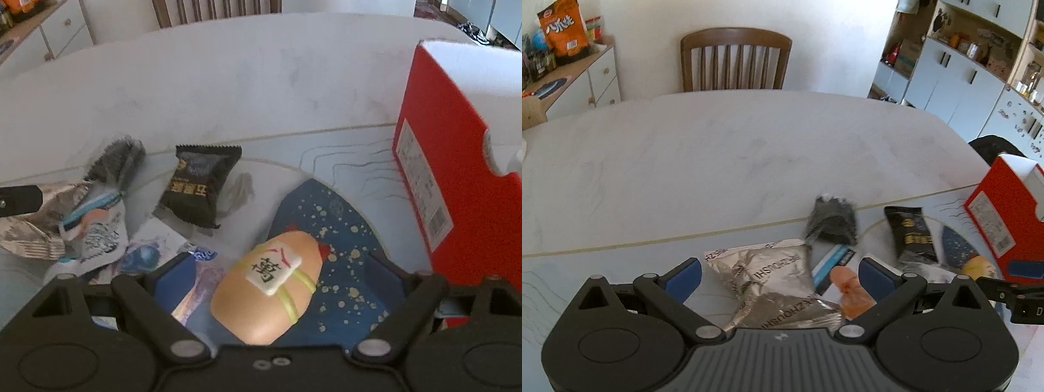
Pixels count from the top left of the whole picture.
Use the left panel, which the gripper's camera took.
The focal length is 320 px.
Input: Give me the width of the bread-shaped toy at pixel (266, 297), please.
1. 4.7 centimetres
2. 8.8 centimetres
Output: 1
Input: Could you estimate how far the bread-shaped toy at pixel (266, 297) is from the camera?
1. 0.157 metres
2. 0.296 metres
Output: 1
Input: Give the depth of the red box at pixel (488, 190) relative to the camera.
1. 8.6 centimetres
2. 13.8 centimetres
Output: 2
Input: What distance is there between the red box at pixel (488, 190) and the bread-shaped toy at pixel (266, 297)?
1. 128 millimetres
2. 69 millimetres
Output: 1
